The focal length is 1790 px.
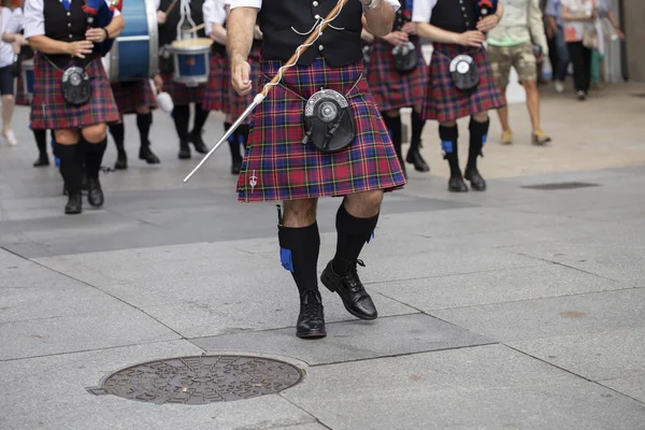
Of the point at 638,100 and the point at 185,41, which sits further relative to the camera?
the point at 638,100

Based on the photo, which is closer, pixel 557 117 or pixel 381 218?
pixel 381 218

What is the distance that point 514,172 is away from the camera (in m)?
14.1

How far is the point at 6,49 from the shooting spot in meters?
18.8

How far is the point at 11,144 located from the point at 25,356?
43.2 ft

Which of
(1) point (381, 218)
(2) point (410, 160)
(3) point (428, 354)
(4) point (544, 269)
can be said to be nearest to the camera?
(3) point (428, 354)

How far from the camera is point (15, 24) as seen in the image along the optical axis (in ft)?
56.2

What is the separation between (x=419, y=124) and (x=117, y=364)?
28.5ft

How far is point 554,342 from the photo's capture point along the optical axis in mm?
6256

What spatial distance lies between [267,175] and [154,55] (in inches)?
297

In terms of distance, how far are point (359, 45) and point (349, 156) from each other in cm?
45

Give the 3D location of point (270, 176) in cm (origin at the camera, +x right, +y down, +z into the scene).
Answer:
(-19, -14, 660)

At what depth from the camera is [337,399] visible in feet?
17.8

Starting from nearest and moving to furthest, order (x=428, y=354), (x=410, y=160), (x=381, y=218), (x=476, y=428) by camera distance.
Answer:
(x=476, y=428) → (x=428, y=354) → (x=381, y=218) → (x=410, y=160)

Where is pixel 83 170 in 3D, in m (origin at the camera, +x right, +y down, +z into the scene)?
(-1.71, -0.32, 12.80)

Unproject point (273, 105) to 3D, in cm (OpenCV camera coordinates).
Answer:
(-18, -40, 659)

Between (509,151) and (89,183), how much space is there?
529cm

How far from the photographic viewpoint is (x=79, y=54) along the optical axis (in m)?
11.1

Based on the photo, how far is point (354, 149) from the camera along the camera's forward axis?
657 centimetres

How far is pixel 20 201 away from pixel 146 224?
207 centimetres

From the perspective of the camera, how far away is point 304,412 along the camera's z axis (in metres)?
5.24

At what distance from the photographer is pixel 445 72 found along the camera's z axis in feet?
40.2

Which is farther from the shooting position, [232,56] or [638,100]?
[638,100]
